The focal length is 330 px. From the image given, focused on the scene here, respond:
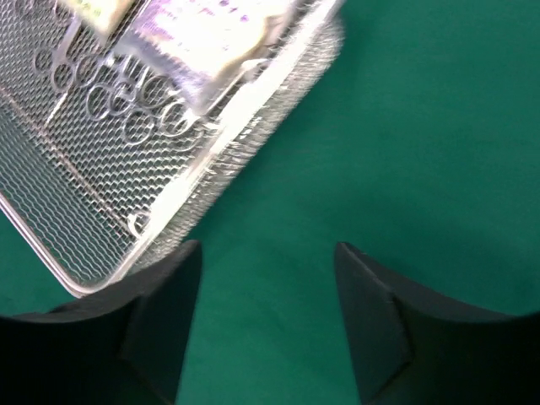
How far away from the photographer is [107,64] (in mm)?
272

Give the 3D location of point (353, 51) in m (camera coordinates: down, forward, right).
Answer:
(-0.100, 0.220, 0.057)

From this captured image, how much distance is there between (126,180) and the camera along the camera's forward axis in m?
0.269

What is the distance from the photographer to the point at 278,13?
8.76 inches

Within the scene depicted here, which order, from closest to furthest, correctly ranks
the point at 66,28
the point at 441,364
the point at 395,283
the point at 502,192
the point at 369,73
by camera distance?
the point at 441,364
the point at 395,283
the point at 502,192
the point at 369,73
the point at 66,28

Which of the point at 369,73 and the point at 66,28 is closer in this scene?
the point at 369,73

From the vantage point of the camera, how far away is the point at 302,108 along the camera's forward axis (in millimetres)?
230

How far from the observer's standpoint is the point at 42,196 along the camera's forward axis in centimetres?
29.4

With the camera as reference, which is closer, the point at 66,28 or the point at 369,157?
the point at 369,157

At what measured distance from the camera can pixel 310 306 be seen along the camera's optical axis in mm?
228

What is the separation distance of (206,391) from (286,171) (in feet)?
0.579

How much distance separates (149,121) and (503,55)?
9.60 inches

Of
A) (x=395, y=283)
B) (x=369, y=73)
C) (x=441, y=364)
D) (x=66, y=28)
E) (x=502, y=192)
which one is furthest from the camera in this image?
(x=66, y=28)

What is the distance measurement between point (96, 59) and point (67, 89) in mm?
39

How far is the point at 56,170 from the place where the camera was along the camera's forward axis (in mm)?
291

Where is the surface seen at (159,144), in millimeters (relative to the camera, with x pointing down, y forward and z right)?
(-44, 260, -86)

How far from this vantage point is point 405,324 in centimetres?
7.0

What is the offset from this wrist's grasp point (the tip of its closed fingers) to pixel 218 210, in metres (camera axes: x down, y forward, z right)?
(-0.012, 0.098, -0.034)

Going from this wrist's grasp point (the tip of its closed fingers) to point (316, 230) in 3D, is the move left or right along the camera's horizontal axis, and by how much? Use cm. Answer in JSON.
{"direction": "right", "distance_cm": 3.6}

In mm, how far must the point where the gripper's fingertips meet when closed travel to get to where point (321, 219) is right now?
86

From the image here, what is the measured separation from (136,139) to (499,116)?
253 mm

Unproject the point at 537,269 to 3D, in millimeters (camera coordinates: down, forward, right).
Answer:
(40, 191, 157)

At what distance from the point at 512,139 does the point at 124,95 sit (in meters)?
0.276

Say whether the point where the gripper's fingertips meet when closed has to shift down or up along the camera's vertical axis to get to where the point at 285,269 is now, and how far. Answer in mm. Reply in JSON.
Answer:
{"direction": "down", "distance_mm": 29}

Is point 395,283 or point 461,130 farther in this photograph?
point 461,130

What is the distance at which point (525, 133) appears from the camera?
0.193m

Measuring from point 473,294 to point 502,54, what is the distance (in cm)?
14.5
